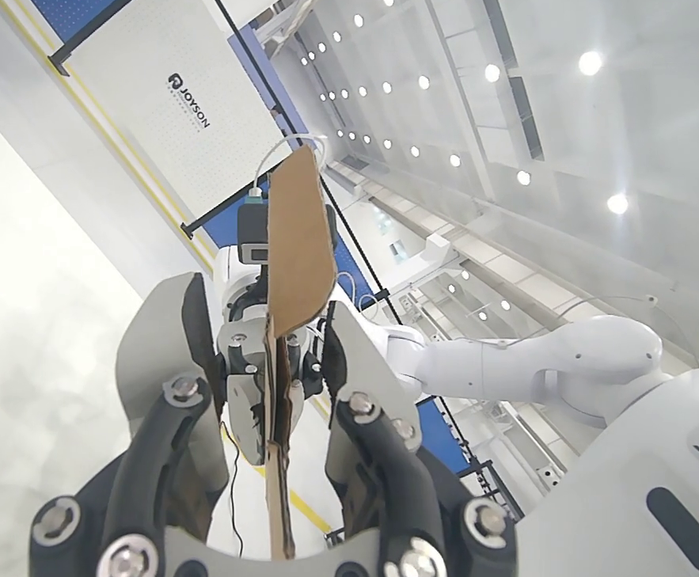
From where the picture was taken, the ceiling beams at (507, 70) is about 4.83m away.
From where the picture was taken, the surface at (432, 161) is about 7.07m away.
From where the picture was taken, the surface at (427, 364) is about 0.59m away.
From where the picture was taken, the surface at (191, 30) is about 2.32m away.
From where the picture was taken, the surface at (129, 31) is about 2.23m away.
